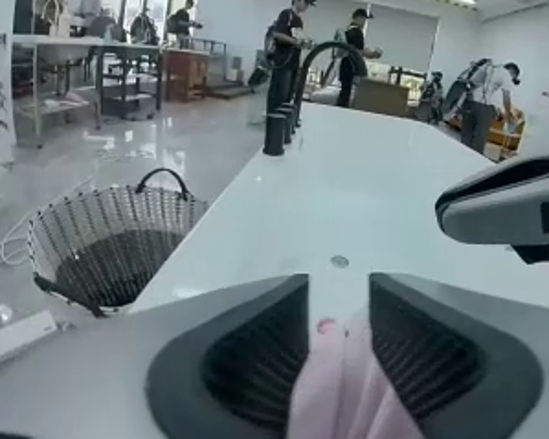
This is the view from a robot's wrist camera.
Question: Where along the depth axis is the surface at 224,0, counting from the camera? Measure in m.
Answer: 4.192 m.

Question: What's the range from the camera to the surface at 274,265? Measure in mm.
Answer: 311 mm.

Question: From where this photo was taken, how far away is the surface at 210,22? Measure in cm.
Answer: 445.8 cm.

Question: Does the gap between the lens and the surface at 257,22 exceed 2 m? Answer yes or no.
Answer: Yes.

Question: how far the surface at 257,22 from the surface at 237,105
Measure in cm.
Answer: 178.1 cm.

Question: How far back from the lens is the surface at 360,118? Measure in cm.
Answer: 122.2 cm.

